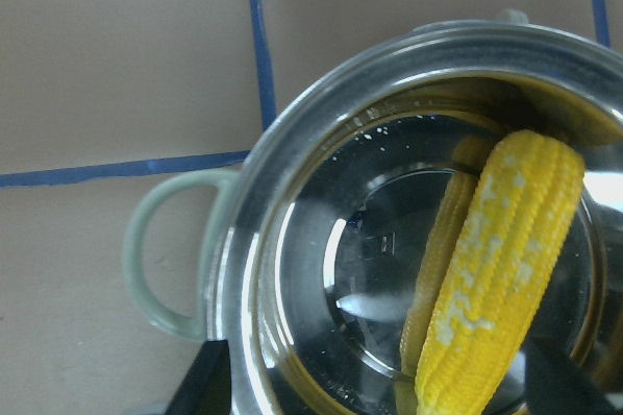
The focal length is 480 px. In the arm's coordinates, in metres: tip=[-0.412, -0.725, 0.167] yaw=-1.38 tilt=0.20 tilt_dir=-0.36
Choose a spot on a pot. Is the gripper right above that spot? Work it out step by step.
Pot: pixel (316, 236)
Spot straight below the gripper: (336, 283)
Gap right in the image ≈ -0.012 m
Gap up in the image ≈ 0.029 m
Image right, in the arm's axes = (cos(yaw), sin(yaw)) = (cos(-1.38), sin(-1.38)) = (0.190, -0.982)
Image up, in the arm's axes = (-sin(yaw), cos(yaw)) = (0.982, 0.190)
Move = gap right · image right + gap up · image up = -0.012 · (0.190, -0.982) + 0.029 · (0.982, 0.190) = (0.026, 0.017) m
New position = tip + move = (-0.412, -0.725) + (0.026, 0.017) = (-0.386, -0.708) m
Distance to move = √(0.026² + 0.017²) = 0.031 m
Lined up (within 0.02 m)? 0.031 ≥ 0.02, so no
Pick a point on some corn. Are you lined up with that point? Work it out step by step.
Corn: pixel (524, 204)
Spot straight below the gripper: (336, 283)
Gap right in the image ≈ 0.089 m
Gap up in the image ≈ 0.045 m
Image right, in the arm's axes = (cos(yaw), sin(yaw)) = (cos(-1.38), sin(-1.38)) = (0.190, -0.982)
Image up, in the arm's axes = (-sin(yaw), cos(yaw)) = (0.982, 0.190)
Move = gap right · image right + gap up · image up = 0.089 · (0.190, -0.982) + 0.045 · (0.982, 0.190) = (0.061, -0.079) m
New position = tip + move = (-0.412, -0.725) + (0.061, -0.079) = (-0.351, -0.804) m
Distance to move = √(0.061² + (-0.079)²) = 0.100 m
Lined up (within 0.02 m)? 0.100 ≥ 0.02, so no
